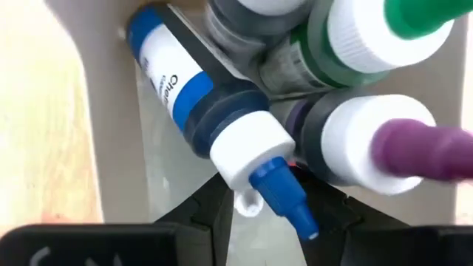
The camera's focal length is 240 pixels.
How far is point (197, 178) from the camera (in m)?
0.157
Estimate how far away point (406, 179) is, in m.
0.065
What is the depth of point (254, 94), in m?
0.085
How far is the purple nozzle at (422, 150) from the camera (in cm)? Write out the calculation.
Actual size ≈ 1.2 cm
Opposite edges: (420, 176), (425, 125)
Size in pixels = sqrt((425 - 420)^2 + (176 - 125)^2) = 51 px
Distance = focal length * actual size / size in pixels = 240 * 1.2 / 51 = 5.6 cm
